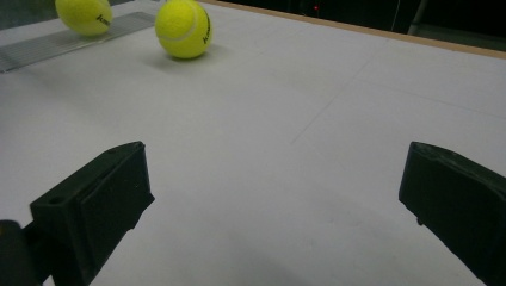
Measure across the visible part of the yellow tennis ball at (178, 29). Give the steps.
Physical span ≈ 6.2 cm
Edge pixels: (155, 29), (211, 29)
Span in the image = 211 − 155 = 56 px
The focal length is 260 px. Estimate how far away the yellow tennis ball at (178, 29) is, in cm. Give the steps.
Distance = focal length × physical span ÷ span in the image = 260 × 6.2 ÷ 56 = 28.8 cm
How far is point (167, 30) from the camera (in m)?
0.282
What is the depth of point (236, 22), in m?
0.434
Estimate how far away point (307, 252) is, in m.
0.136
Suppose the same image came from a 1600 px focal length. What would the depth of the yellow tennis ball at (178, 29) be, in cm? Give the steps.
Distance = focal length × physical span ÷ span in the image = 1600 × 6.2 ÷ 56 = 177.1 cm
